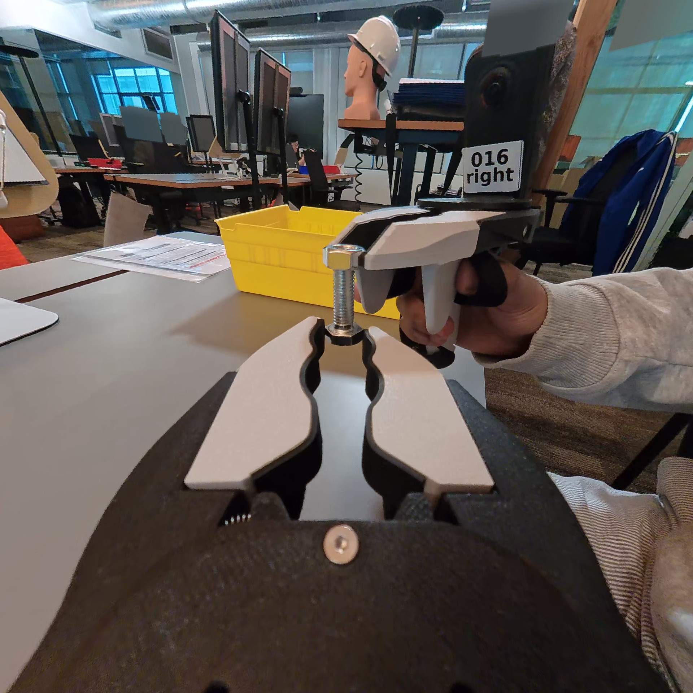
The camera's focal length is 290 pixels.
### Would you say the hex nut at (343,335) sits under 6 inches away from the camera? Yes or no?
Yes.

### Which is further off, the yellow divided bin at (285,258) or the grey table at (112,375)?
The yellow divided bin.

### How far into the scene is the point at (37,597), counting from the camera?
About 5.4 inches.

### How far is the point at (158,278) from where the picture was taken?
About 19.1 inches.

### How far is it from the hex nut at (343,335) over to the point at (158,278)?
About 19.0 inches.

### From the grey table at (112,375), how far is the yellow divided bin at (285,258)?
About 9.1 inches.

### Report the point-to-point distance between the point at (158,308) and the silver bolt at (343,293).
About 14.6 inches.

